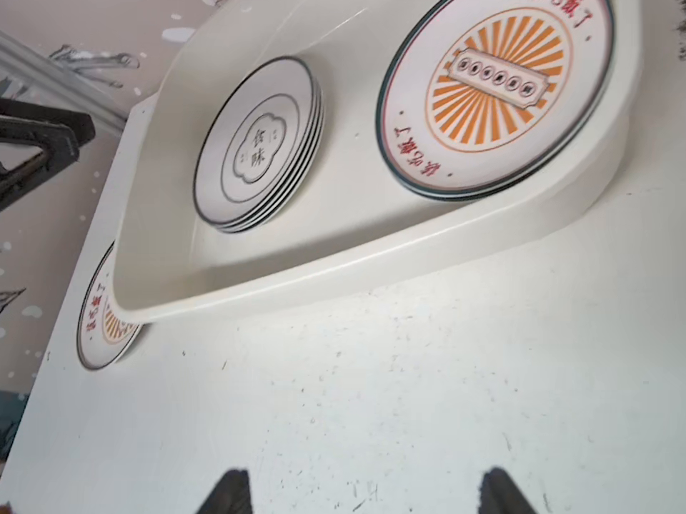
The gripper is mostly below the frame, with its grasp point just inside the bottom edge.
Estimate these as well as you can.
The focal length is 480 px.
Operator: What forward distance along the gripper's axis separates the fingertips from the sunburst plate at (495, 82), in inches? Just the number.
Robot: 11.5
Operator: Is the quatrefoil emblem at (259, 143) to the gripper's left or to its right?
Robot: left
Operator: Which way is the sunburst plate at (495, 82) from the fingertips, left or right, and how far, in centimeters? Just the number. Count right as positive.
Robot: +10.0
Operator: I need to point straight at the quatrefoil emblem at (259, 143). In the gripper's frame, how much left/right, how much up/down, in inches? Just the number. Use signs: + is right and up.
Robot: -4.0, -2.8
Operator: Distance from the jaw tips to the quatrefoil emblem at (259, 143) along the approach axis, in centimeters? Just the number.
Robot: 41.2
